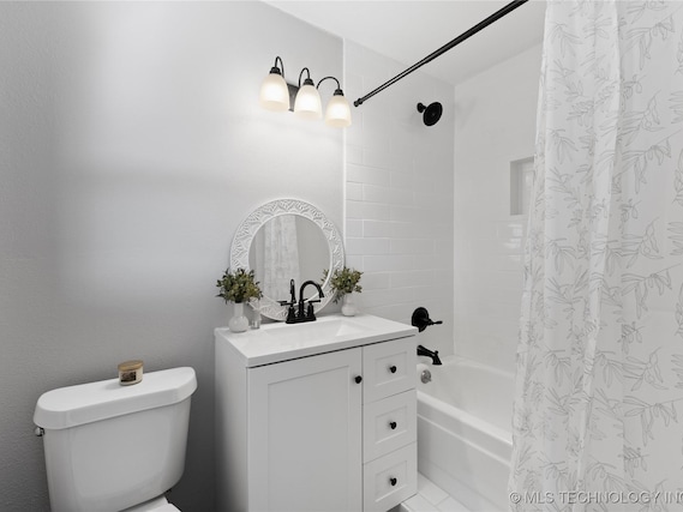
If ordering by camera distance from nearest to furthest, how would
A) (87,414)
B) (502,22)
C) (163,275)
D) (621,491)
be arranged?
(621,491), (87,414), (163,275), (502,22)

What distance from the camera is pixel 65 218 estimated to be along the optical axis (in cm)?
121

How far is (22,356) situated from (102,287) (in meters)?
0.33

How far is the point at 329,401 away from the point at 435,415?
73 centimetres

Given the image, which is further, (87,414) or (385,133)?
(385,133)

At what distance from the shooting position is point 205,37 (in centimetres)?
149

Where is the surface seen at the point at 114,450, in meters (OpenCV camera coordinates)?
(-0.73, 0.63, 1.05)

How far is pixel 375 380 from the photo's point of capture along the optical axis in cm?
140

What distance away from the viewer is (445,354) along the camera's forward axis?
8.01 ft

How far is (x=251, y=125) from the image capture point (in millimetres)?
1603

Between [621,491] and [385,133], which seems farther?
[385,133]

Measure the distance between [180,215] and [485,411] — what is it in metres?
2.17

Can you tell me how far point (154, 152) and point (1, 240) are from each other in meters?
0.59

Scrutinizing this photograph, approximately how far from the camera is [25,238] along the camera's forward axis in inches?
45.5

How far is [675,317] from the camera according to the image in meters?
0.64

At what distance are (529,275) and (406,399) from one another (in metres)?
0.92

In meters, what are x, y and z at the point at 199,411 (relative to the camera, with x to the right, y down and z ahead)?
(-0.64, 0.70, 1.46)

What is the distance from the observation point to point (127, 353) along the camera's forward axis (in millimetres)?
1320

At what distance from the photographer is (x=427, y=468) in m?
1.72

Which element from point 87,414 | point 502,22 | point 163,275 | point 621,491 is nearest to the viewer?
point 621,491

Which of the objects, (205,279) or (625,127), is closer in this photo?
(625,127)

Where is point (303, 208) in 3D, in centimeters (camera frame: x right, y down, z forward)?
(-21, -26, 175)

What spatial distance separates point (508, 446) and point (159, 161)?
1923mm
